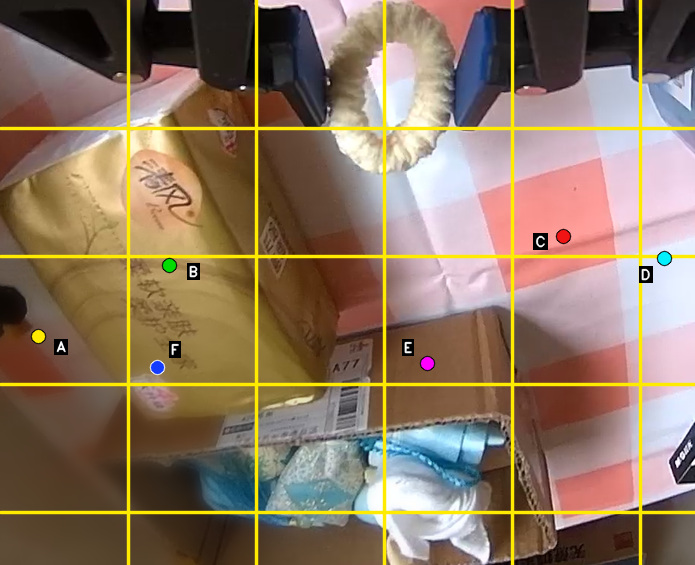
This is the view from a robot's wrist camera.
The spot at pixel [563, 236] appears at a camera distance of 24.1 centimetres.
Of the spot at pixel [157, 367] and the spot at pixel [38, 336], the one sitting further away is the spot at pixel [38, 336].
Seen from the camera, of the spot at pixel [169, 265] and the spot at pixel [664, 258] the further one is the spot at pixel [664, 258].
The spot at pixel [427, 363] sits 24.7 centimetres from the camera.
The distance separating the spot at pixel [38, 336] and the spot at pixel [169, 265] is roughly 18.6 centimetres.
